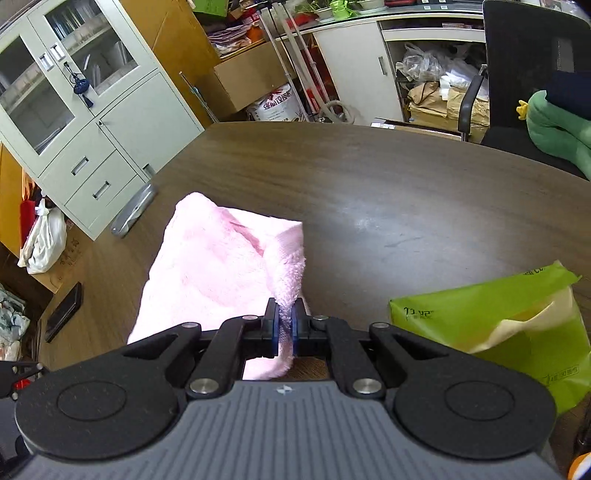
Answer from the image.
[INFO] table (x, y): (387, 191)
